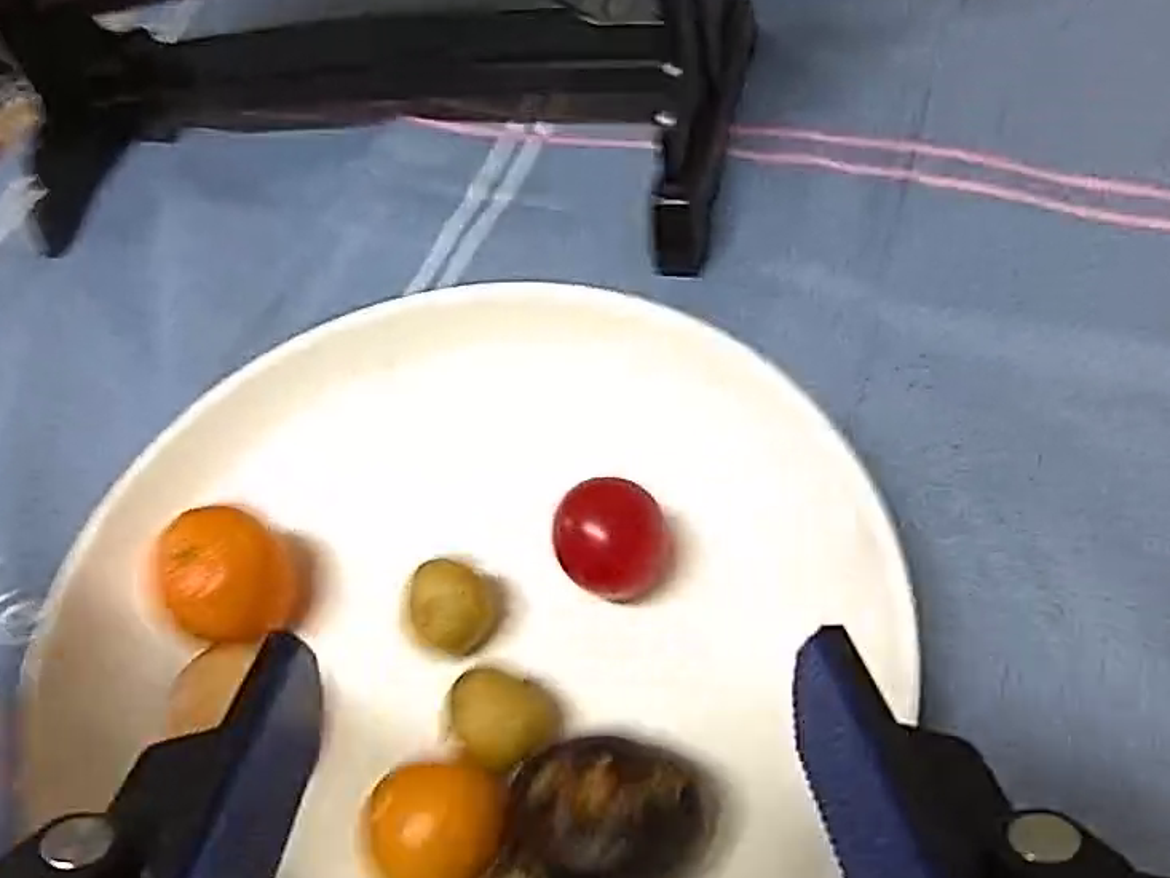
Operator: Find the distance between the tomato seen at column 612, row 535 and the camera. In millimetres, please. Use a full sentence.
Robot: In this image, the depth of the tomato seen at column 612, row 535 is roughly 254 millimetres.
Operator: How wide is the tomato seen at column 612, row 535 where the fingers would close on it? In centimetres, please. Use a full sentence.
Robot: The width of the tomato seen at column 612, row 535 is 3.5 centimetres.
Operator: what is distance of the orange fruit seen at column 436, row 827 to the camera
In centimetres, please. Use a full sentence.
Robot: The camera sees the orange fruit seen at column 436, row 827 at a depth of 20.8 centimetres.
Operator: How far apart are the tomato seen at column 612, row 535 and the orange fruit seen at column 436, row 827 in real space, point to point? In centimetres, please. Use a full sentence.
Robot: Measured point to point, the tomato seen at column 612, row 535 and the orange fruit seen at column 436, row 827 are 8.8 centimetres apart.
